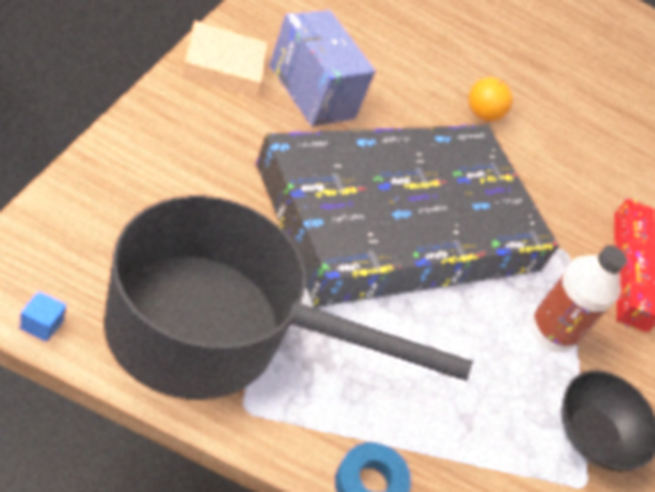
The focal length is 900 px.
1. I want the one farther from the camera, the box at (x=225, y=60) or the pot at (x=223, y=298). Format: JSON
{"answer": "box"}
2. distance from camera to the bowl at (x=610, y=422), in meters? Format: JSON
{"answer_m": 0.965}
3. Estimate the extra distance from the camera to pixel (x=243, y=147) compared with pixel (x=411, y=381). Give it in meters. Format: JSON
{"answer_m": 0.142}
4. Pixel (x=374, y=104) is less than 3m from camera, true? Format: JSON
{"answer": true}
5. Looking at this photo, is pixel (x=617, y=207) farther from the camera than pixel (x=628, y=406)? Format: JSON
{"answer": true}
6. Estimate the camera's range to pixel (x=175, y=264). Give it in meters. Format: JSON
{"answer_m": 0.938}
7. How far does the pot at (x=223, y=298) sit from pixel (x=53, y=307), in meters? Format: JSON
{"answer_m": 0.160}
